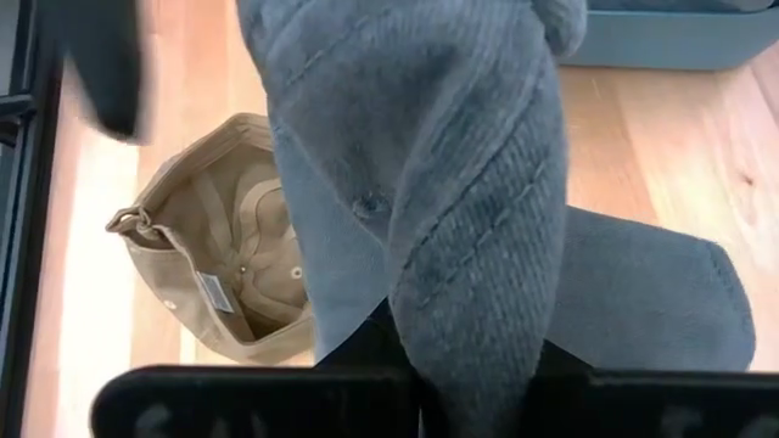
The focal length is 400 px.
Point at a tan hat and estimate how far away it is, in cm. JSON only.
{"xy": [203, 226], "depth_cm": 31.7}
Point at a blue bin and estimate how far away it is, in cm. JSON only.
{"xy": [642, 40], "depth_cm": 26.2}
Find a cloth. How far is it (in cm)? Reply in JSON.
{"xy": [409, 84], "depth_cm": 7.0}
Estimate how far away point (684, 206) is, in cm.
27.6
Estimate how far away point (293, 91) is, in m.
0.080
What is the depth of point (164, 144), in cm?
37.3
